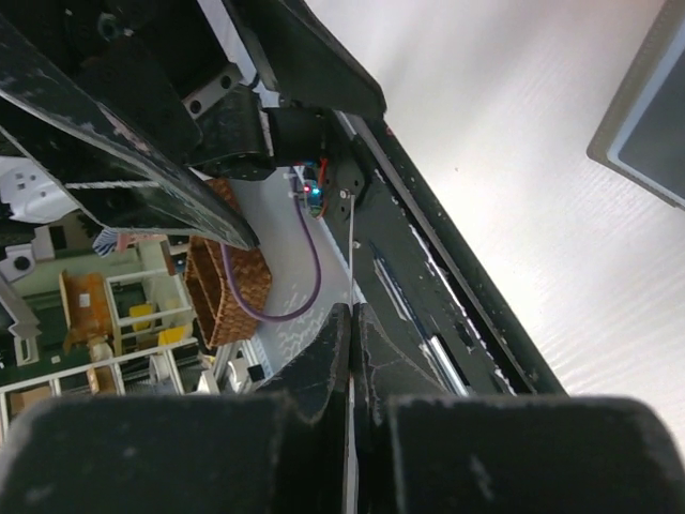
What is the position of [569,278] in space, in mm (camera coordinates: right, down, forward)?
(147, 14, 294)

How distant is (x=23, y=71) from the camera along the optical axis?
139mm

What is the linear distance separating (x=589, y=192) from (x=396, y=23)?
22.3 centimetres

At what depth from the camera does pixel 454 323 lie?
1.285ft

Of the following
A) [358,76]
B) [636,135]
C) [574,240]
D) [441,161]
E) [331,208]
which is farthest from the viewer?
[331,208]

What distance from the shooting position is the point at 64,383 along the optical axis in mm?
3232

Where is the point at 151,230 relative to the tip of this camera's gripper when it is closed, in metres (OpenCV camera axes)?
(-0.076, -0.027, 0.029)

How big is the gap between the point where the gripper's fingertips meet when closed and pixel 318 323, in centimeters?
46.9

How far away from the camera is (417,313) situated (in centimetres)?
43.1

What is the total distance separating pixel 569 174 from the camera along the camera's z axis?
0.923 ft

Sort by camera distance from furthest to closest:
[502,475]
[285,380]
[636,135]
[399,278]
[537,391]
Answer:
[399,278]
[537,391]
[636,135]
[285,380]
[502,475]

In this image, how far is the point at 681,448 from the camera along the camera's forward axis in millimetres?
252

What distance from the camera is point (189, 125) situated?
20.0cm

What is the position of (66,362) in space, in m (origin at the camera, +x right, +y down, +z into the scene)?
(-2.406, 0.922, 4.089)

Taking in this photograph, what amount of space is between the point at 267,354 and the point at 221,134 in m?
0.466

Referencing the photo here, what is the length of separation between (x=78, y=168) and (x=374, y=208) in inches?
12.43

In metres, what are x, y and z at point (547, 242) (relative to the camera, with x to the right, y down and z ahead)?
(0.137, -0.010, 0.304)

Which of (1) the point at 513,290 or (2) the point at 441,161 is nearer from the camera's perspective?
(1) the point at 513,290

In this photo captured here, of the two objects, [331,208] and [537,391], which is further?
[331,208]

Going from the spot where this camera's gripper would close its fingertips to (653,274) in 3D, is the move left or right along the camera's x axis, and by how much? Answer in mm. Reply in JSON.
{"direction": "right", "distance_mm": 169}

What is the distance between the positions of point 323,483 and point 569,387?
0.302m

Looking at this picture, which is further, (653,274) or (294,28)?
(653,274)

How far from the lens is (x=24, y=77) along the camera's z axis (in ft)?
0.454

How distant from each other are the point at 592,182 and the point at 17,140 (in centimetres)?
28.2

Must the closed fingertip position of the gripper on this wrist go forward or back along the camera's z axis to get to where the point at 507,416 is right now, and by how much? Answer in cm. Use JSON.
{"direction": "back", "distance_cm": 11.7}

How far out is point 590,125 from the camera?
26.5 centimetres

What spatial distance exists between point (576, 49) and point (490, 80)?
64 mm
